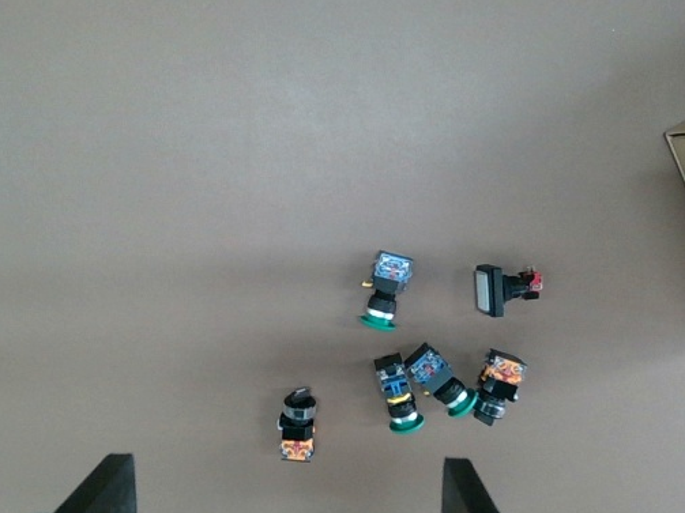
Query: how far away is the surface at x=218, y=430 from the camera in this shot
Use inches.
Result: about 23in
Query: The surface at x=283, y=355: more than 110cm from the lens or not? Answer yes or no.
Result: no
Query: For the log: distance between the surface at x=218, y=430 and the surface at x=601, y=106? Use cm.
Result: about 53cm
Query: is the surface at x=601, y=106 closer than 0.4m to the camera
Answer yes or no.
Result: no
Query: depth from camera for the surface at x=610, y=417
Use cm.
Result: about 59cm
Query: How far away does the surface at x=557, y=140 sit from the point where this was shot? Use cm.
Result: about 54cm
